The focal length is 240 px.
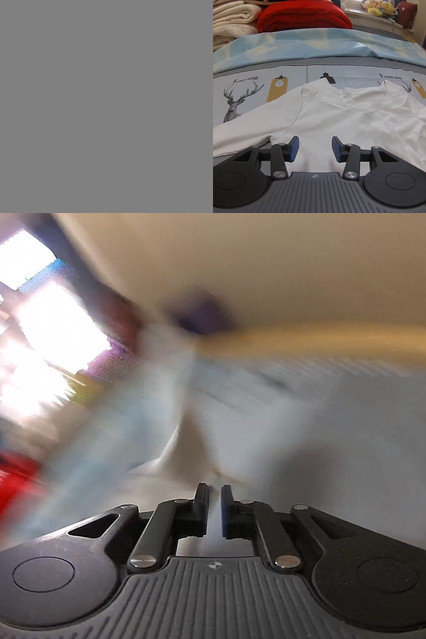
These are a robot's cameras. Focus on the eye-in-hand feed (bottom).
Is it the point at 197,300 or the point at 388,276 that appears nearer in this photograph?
the point at 388,276

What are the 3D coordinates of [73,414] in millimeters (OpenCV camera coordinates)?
(-734, -66, 1148)

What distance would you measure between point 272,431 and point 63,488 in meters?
0.682

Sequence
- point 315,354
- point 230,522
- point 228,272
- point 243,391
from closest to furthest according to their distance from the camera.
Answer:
point 230,522 → point 315,354 → point 243,391 → point 228,272

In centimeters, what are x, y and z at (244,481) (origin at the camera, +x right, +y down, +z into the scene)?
(4.5, 7.6, 33.5)

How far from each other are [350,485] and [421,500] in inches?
3.31

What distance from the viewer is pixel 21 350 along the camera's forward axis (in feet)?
5.120

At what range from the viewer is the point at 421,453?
0.194 metres

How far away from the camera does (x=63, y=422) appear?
1125mm

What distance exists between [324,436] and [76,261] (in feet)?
6.682

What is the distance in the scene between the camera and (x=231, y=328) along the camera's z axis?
1.162 meters

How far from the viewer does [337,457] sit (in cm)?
27.0

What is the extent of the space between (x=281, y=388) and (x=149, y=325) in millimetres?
1052

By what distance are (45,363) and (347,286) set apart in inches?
84.56

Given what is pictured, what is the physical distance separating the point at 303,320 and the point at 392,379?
68.4cm

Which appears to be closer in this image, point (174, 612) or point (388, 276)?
point (174, 612)

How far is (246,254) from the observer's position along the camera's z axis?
2.595 ft

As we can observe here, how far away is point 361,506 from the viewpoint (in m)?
0.207

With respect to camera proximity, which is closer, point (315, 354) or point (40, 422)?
point (315, 354)

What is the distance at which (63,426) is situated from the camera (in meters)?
1.126

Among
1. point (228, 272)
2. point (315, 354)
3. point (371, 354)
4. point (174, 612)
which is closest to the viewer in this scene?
point (174, 612)

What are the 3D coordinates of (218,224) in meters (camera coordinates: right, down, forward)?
(0.018, -0.816, 0.744)

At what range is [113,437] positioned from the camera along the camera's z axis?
0.754 m
